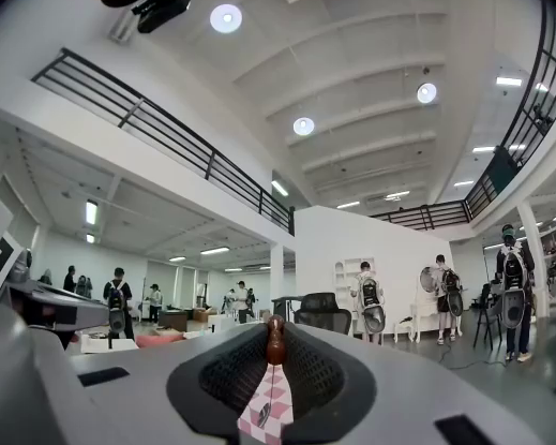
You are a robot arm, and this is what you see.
[request] By how much does the camera's distance to the surface at 392,153 exceed its distance to the surface at 354,261 in meters? Format: JSON
[reply] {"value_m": 2.24}
[request] By what amount is the surface at 319,219 deeper than the surface at 415,233 in meters? Format: JSON
[reply] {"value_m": 1.40}
[request] what's the real distance the surface at 173,257 to the surface at 393,272
Use meters. Format: JSON
[reply] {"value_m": 7.38}
[request] Please compute the straight-line distance between the surface at 357,194 and the surface at 319,219. Use meters. Format: JSON
[reply] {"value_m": 5.14}
[request] 10 m — is the surface at 173,257 closer than that to the camera? Format: JSON
[reply] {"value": true}
[request] Please report the distance between the lens and the surface at 357,194. Use meters. Format: JSON
[reply] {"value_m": 8.61}
[request] I want to know how far the surface at 393,272 is from the camera. Use meters. Format: JSON
[reply] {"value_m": 3.31}
